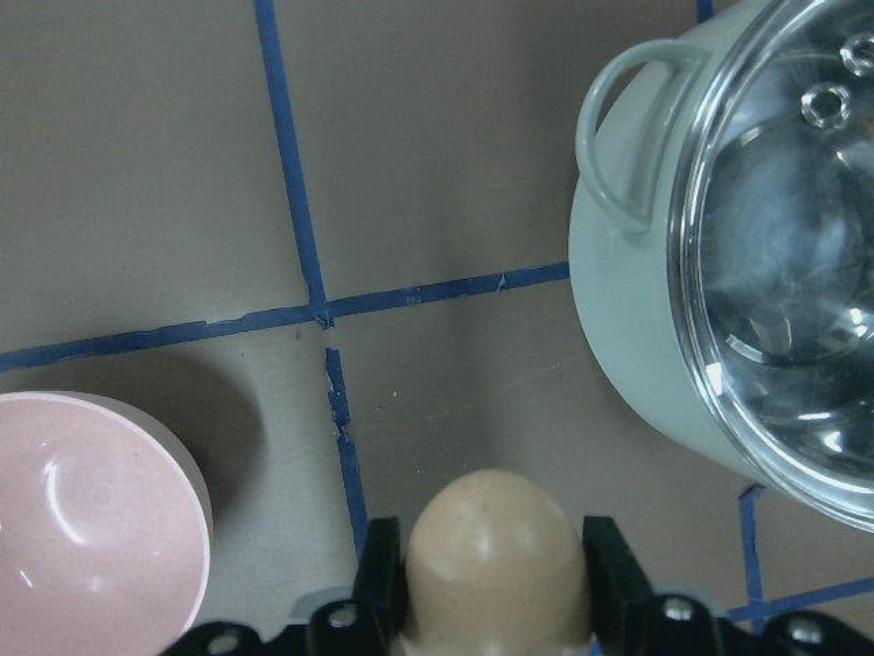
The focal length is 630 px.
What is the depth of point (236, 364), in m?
0.350
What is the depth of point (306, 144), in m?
0.340
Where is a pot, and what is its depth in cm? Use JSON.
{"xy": [720, 258], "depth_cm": 32.8}
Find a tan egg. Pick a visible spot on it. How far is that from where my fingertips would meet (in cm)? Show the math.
Where the fingertips would meet: pixel (489, 556), depth: about 16.0 cm
Tan egg: pixel (496, 563), depth: about 14.1 cm
Ahead = object depth - fingertip depth = 14.1 - 16.0 = -1.9 cm
Right of the fingertips: about 0.0 cm
Down from the fingertips: about -0.5 cm
Total distance = sqrt(ahead^2 + right^2 + down^2) = sqrt((-1.9)^2 + 0.0^2 + (-0.5)^2) = 2.0 cm
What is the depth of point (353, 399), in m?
0.361
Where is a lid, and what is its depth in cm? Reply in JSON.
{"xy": [772, 226], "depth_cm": 32.8}
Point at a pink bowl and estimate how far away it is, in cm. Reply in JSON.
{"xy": [107, 520], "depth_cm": 34.5}
